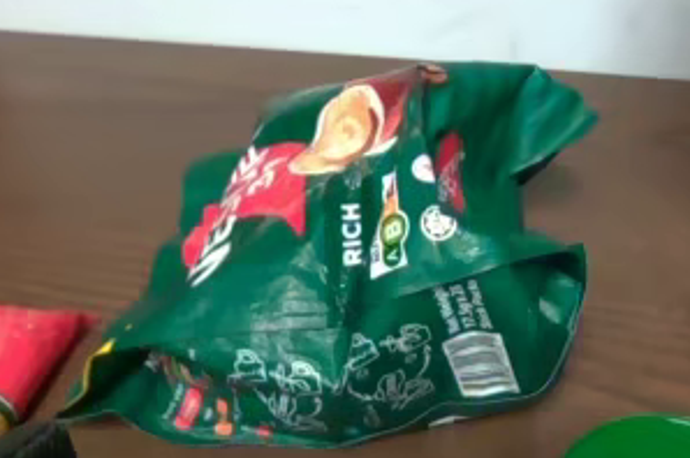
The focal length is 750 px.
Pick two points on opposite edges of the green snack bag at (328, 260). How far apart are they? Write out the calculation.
True size ≈ 15.9 cm
Edges: (324, 446), (332, 87)
Apparent size = sqrt((332 - 324)^2 + (446 - 87)^2) = 359 px
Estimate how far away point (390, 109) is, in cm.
31.7
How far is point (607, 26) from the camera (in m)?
0.591
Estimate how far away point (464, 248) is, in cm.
27.1
